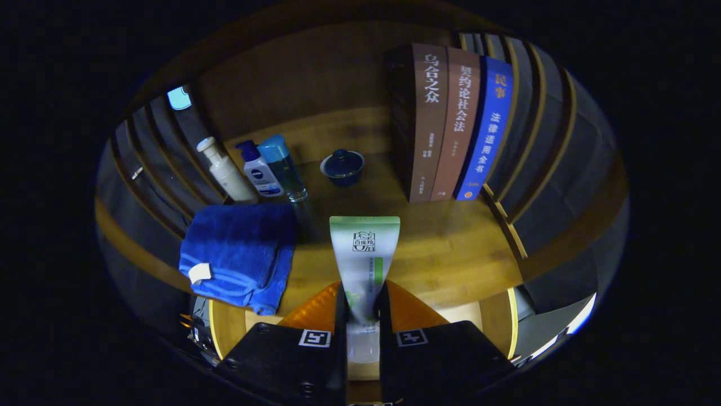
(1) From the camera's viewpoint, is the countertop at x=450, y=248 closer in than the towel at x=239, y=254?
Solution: No.
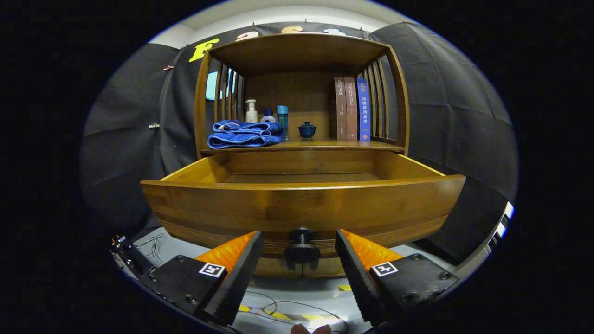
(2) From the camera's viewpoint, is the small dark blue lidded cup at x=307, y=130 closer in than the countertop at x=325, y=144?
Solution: No.
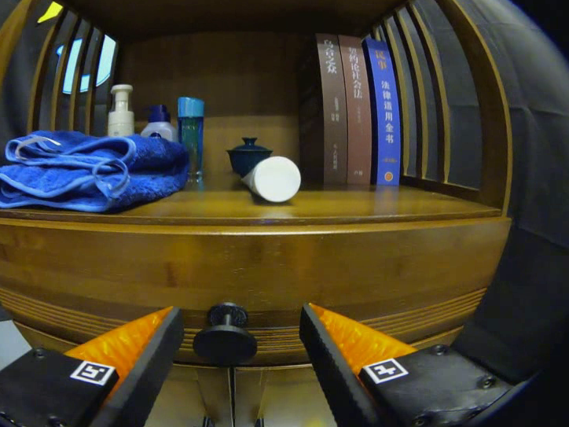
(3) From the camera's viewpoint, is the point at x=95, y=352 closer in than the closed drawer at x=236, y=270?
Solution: Yes.
